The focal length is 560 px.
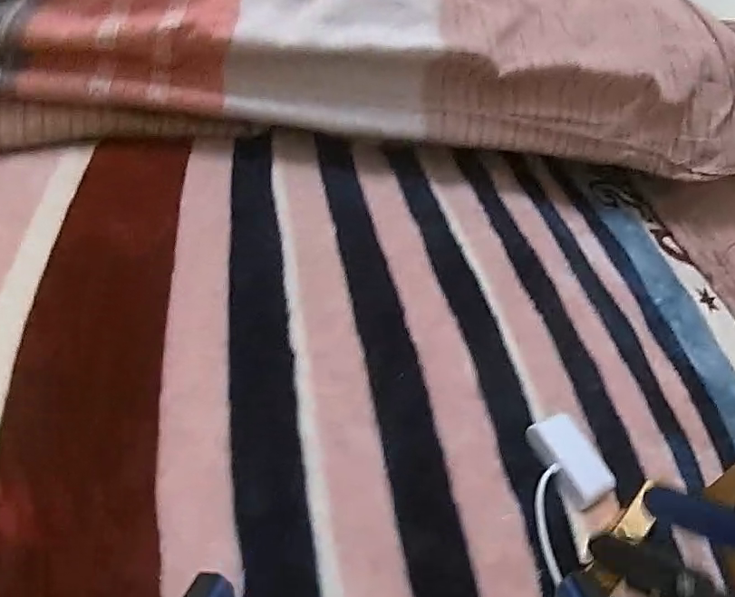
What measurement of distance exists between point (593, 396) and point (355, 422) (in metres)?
0.169

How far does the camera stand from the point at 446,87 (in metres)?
0.446

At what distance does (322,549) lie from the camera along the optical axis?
20.7cm

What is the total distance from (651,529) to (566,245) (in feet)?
0.939

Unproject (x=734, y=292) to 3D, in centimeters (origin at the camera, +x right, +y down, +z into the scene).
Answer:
(39.2, -2.9, 51.0)

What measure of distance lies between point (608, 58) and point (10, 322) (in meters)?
0.521

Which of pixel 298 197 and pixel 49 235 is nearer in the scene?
pixel 49 235

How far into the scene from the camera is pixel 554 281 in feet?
1.393

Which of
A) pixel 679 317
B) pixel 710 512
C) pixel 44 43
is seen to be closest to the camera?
pixel 710 512

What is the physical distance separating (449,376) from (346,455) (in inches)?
3.38

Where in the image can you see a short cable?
[541,517]

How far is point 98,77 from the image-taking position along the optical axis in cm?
34.9

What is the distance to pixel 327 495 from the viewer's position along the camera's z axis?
0.227m

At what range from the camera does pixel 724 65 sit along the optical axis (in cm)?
49.0

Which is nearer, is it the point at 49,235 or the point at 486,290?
the point at 49,235

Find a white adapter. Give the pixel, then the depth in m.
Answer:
[571,460], 0.273 m

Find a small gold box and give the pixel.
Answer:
(634, 519)

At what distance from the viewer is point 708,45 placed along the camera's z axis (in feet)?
1.617

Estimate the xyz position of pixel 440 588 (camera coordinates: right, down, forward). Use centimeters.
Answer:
(3.1, 12.1, 20.9)

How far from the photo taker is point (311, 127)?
1.429ft
